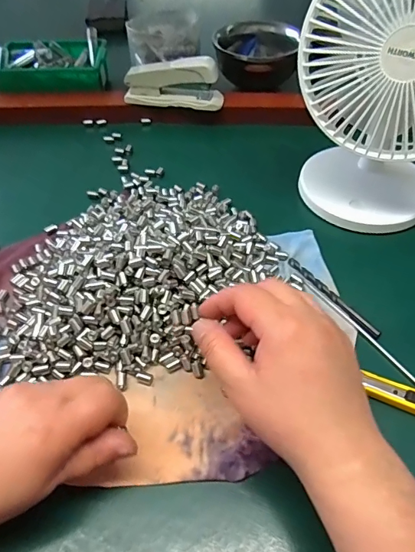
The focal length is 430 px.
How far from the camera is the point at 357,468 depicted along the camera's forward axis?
0.692ft

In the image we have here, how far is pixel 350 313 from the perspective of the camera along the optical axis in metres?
0.36

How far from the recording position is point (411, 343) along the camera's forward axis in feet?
1.72

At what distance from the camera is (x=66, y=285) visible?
1.170ft

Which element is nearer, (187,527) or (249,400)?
(249,400)

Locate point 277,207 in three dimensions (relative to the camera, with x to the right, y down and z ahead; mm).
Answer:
(103, -100, 633)

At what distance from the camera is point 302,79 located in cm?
37.0

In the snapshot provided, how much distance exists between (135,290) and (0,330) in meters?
0.12

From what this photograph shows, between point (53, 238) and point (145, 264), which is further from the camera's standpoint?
point (53, 238)

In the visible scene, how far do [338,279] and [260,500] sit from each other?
397mm

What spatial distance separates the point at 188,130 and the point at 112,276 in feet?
1.03

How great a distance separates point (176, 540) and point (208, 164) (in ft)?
1.59

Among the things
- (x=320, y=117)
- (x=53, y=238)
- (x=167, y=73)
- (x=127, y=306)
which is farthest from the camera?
(x=167, y=73)

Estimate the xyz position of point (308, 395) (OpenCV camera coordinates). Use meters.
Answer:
(0.053, 0.063, 0.225)

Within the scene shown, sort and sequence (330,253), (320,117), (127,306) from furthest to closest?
(330,253) → (320,117) → (127,306)

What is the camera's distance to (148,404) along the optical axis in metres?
0.31

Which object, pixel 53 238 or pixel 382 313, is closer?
pixel 53 238

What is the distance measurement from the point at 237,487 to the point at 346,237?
0.41m

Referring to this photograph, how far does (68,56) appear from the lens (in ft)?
2.01

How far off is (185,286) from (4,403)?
0.15 meters

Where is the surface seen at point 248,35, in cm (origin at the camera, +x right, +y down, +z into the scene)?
(6.1, -35.6, 63.9)

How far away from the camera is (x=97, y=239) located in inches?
15.51

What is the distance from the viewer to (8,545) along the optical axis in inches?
10.10
